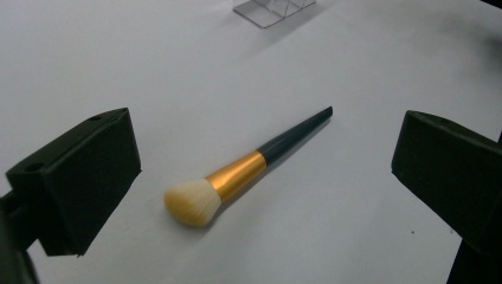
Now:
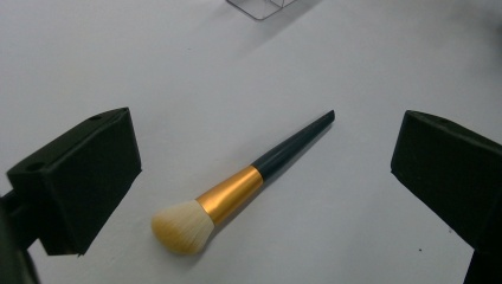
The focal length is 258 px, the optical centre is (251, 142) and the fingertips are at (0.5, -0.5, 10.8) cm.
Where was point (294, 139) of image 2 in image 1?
[295, 130]
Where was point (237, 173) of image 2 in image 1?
[242, 157]
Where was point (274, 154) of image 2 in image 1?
[276, 142]
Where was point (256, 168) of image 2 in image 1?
[261, 152]
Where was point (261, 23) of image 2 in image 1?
[265, 30]
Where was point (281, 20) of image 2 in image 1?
[283, 28]
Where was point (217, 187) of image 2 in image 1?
[224, 168]
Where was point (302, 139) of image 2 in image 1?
[302, 130]
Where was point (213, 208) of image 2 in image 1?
[221, 186]
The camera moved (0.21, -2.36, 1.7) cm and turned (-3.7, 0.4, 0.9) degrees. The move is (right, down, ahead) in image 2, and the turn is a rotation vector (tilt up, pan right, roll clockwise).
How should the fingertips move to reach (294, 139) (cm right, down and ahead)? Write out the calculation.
Same point in image 1: (295, 130)
Lens distortion: small
Without the rotation = (295, 130) rotated by (3.7, -0.4, -0.9) degrees = (293, 113)
Shift in y = 113 - 139 = -26 px
Pixels from centre = 113 - 142 = -29 px
Depth = (focal length * move down - pixels from centre * move ahead) / shift = (258 * (-2.36) - (-29) * 1.7) / (-26) = (-608.88 - (-49.3)) / (-26) = -559.58 / (-26) = 21.5 cm
Right of the camera = (x - centre x) * depth / focal length = (294 - 251) * 21.5 / 258 = 3.6 cm
Down from the camera = (y - centre y) * depth / focal length = (139 - 142) * 21.5 / 258 = -0.2 cm
From the fingertips = (right, down, depth) - fingertips = (3.6, -0.2, 21.5) - (0.5, -0.5, 10.8) = (3.1, 0.3, 10.7) cm
Between the fingers? no
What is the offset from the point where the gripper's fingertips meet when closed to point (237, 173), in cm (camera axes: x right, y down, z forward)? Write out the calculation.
Same point in image 1: (242, 157)
Lens distortion: small
Without the rotation = (242, 157) rotated by (3.7, -0.4, -0.9) degrees = (240, 140)
Shift in y = 140 - 173 = -33 px
Pixels from centre = 140 - 142 = -2 px
Depth = (focal length * move down - pixels from centre * move ahead) / shift = (258 * (-2.36) - (-2) * 1.7) / (-33) = (-608.88 - (-3.4)) / (-33) = -605.48 / (-33) = 18.3 cm
Right of the camera = (x - centre x) * depth / focal length = (237 - 251) * 18.3 / 258 = -1.0 cm
Down from the camera = (y - centre y) * depth / focal length = (173 - 142) * 18.3 / 258 = 2.2 cm
From the fingertips = (right, down, depth) - fingertips = (-1.0, 2.2, 18.3) - (0.5, -0.5, 10.8) = (-1.5, 2.7, 7.5) cm
Between the fingers? no
